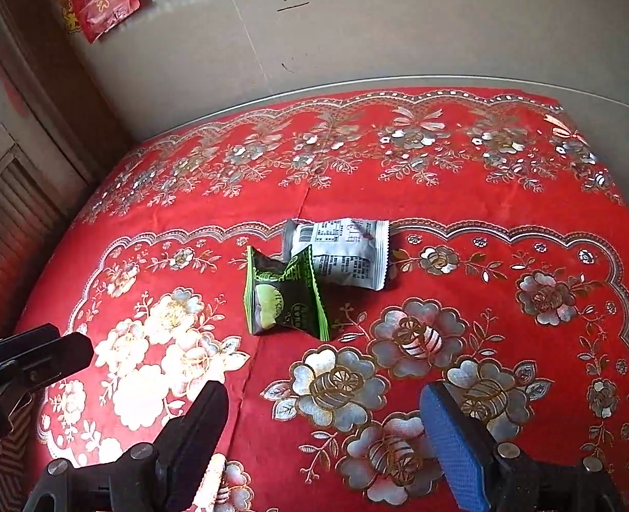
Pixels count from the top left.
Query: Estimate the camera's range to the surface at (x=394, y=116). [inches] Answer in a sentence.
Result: The distance between the lens and the surface at (x=394, y=116) is 14.9 inches.
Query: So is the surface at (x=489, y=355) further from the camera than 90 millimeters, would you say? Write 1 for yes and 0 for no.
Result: 1
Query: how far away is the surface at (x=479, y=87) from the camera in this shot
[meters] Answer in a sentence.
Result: Relative to the camera, the surface at (x=479, y=87) sits at a depth of 0.391 meters.
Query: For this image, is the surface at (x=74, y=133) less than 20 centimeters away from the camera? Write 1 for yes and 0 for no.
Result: 0
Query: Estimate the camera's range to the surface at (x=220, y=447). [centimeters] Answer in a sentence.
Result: The surface at (x=220, y=447) is at a depth of 17.7 centimeters.
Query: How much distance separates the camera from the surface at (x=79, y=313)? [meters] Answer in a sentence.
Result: The surface at (x=79, y=313) sits 0.311 meters from the camera.
